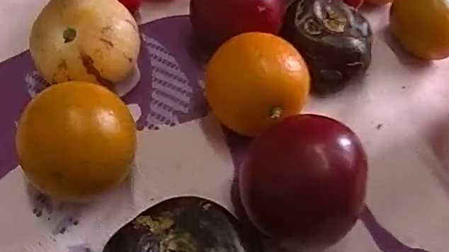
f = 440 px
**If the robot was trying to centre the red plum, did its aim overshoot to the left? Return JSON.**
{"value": "yes"}

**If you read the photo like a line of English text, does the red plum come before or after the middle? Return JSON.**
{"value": "after"}

